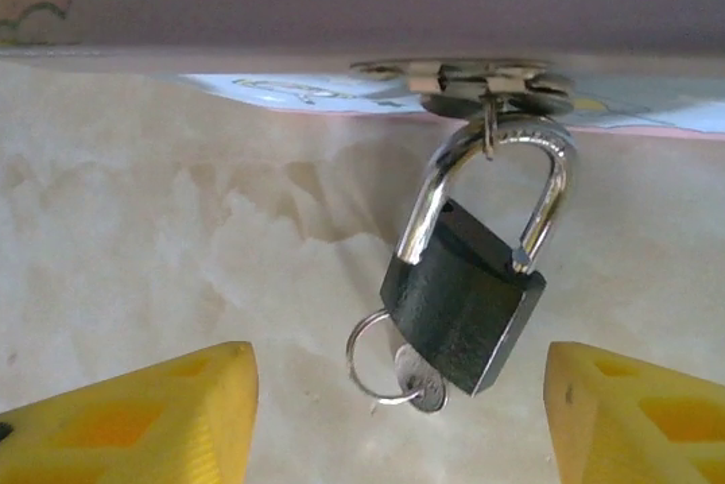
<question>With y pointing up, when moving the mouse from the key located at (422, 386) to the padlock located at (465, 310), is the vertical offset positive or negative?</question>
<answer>Positive.</answer>
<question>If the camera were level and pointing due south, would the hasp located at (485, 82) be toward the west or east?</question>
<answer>West.</answer>
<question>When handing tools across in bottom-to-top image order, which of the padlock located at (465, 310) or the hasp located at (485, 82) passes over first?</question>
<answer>The padlock.</answer>
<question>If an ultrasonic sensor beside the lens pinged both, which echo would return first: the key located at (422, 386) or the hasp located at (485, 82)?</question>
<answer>The hasp.</answer>
